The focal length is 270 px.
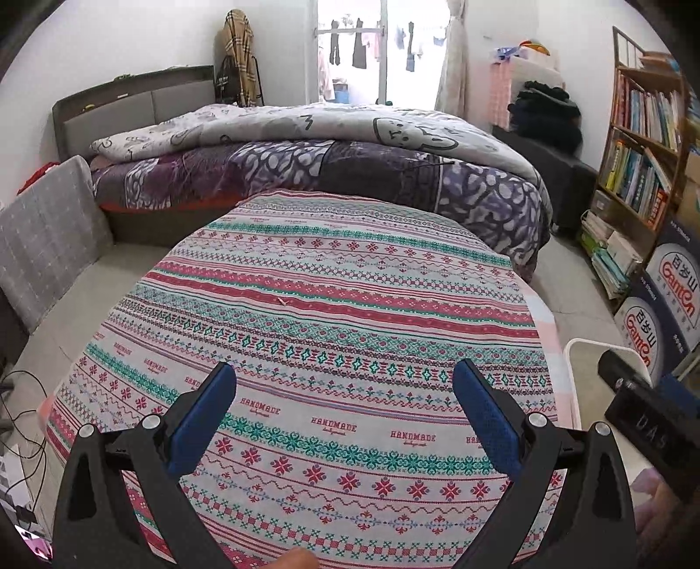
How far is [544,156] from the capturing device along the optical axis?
1004 mm

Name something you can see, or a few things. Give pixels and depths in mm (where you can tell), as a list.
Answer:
- patterned tablecloth (332,298): 327 mm
- small pale scrap (283,301): 320 mm
- white bin (582,350)

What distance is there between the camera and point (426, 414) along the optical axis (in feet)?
0.716

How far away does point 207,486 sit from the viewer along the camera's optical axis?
15.9 centimetres

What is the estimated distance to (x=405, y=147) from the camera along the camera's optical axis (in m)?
0.576

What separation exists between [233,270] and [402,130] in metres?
0.507

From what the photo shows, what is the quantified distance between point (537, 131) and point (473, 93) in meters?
0.902

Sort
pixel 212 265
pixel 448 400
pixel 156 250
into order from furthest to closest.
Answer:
1. pixel 156 250
2. pixel 212 265
3. pixel 448 400

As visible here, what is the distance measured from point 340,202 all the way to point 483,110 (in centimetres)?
226.9

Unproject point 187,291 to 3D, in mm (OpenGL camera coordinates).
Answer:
(-221, -2, -332)

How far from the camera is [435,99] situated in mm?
1900

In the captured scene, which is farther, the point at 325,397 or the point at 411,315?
the point at 411,315

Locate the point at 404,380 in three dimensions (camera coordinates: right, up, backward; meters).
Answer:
(0.057, -0.087, -0.245)

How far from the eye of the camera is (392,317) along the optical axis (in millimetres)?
307

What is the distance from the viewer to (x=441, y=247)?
39.5 cm

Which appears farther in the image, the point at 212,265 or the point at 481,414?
the point at 212,265

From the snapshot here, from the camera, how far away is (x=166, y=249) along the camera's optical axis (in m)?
0.894

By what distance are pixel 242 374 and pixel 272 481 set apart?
11.1 centimetres
